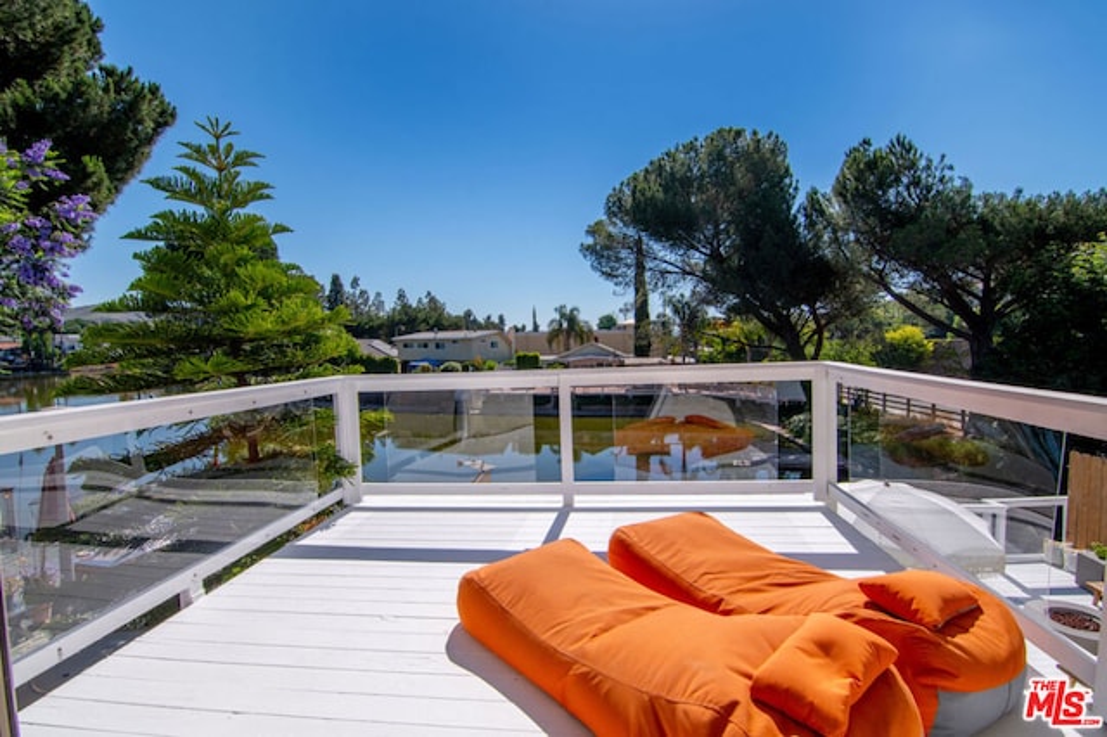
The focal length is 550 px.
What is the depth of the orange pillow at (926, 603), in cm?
149.9
